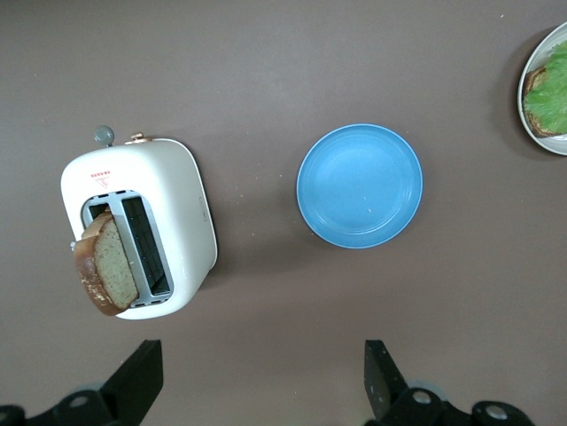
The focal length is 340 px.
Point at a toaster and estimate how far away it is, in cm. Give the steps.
Pixel: (146, 177)
Endpoints: (118, 145), (169, 314)
Size in the image = sqrt((169 - 118)**2 + (314 - 145)**2) = 177 px
Actual size ~ 21.8 cm
Distance from the camera = focal length * actual size / size in the image = 340 * 21.8 / 177 = 41.9 cm
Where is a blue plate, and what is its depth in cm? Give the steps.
Pixel: (359, 179)
Endpoints: (297, 185), (422, 185)
Size in the image = 422 - 297 = 125 px
Actual size ~ 19.7 cm
Distance from the camera = focal length * actual size / size in the image = 340 * 19.7 / 125 = 53.6 cm
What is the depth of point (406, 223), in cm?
55.3
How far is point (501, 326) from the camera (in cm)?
62.4
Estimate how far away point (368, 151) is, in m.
0.538
